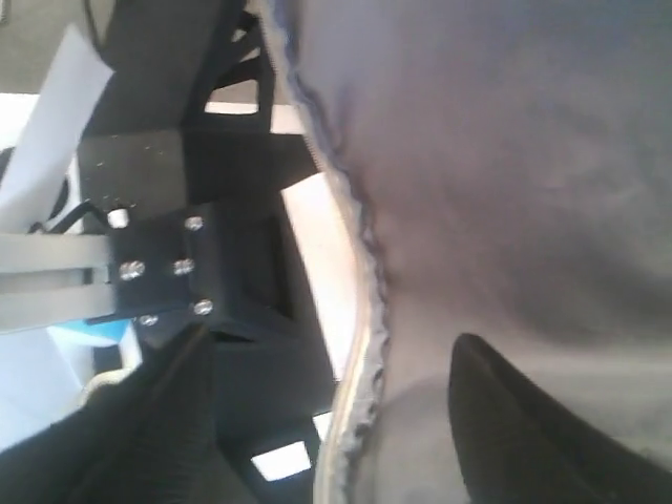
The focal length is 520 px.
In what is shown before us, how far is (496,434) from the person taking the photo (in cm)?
9.2

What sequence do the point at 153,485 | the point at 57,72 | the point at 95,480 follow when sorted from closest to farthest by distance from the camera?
the point at 95,480, the point at 153,485, the point at 57,72

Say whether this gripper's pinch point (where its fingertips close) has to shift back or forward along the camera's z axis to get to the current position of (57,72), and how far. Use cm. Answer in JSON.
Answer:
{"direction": "forward", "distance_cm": 11.2}

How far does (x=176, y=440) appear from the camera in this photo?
0.096m

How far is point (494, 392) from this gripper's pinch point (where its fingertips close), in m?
0.039

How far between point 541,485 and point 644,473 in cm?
1.3

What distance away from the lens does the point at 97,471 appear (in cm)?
6.3

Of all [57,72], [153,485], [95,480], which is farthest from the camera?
[57,72]

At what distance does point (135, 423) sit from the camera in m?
0.076

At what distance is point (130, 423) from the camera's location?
0.076 m

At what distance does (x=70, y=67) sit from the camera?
0.795 ft

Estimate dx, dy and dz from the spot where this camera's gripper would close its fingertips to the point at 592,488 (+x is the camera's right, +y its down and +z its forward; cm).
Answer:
(3.2, 0.0, -5.6)

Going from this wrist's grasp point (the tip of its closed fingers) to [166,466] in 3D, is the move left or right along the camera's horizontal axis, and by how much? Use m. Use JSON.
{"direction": "left", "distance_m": 0.029}

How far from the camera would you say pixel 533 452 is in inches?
3.07

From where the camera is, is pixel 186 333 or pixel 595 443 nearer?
pixel 595 443

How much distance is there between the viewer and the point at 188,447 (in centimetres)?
10.3

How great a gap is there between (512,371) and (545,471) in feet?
0.088

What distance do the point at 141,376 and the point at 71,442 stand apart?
0.81 inches

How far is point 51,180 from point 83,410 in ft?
0.720

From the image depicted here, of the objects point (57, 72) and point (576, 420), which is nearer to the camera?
point (576, 420)

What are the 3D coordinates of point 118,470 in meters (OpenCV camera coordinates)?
(-0.028, 0.032, 0.069)

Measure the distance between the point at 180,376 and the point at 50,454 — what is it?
0.095 ft

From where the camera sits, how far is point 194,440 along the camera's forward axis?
0.107m

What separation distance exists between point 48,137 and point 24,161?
21 mm

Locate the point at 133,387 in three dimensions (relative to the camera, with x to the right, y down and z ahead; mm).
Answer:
(-33, 26, 86)

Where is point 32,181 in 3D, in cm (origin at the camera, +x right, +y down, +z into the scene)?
(-14.1, -2.2, 24.3)

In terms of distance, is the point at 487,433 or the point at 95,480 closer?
the point at 95,480
